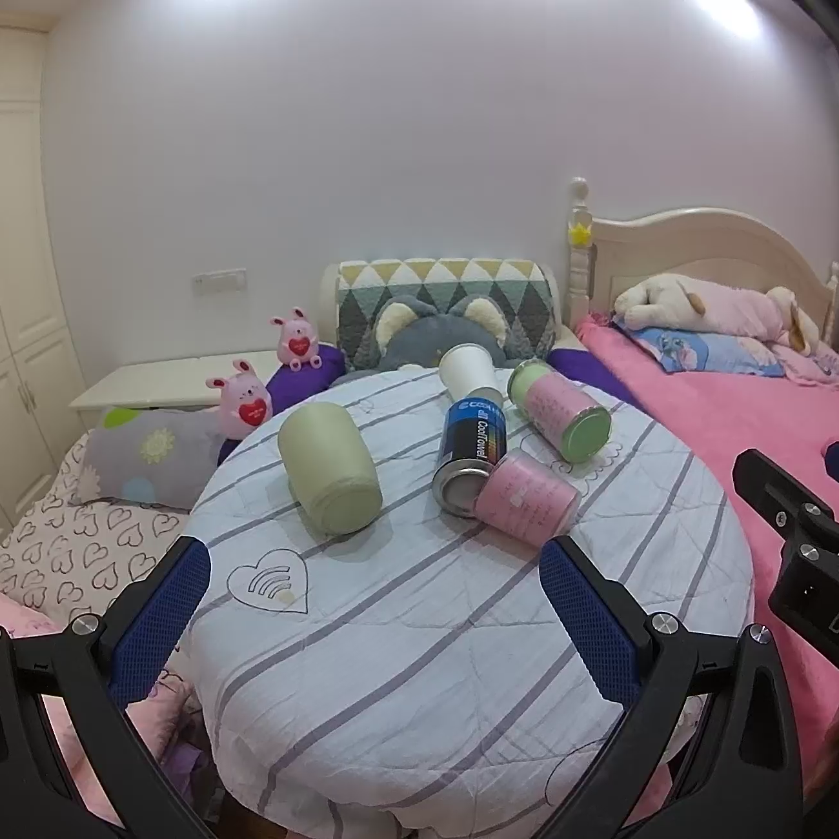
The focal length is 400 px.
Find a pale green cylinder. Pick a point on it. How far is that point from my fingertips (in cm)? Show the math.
Where the fingertips would meet: at (371, 528), depth ≈ 13.1 cm
Pale green cylinder: at (332, 473), depth ≈ 30.3 cm
Forward = object depth - fingertip depth = 30.3 - 13.1 = 17.2 cm
Right of the fingertips ≈ -3.0 cm
Down from the fingertips ≈ 0.3 cm
Total distance = √(forward² + right² + down²) = √(17.2² + (-3.0)² + 0.3²) = 17.5 cm
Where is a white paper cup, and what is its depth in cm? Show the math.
Location: (464, 368)
Opposite edges: (445, 386), (494, 370)
Size in the image = √((494 - 445)² + (386 - 370)²) = 52 px
Real size ≈ 6.3 cm
Depth = focal length × real size / size in the image = 400 × 6.3 / 52 = 48.5 cm
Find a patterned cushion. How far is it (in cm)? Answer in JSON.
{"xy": [518, 286], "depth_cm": 109.0}
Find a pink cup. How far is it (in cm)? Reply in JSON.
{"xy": [522, 499], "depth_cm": 27.6}
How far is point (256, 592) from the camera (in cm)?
26.7
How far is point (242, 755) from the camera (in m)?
0.180
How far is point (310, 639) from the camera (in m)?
0.233
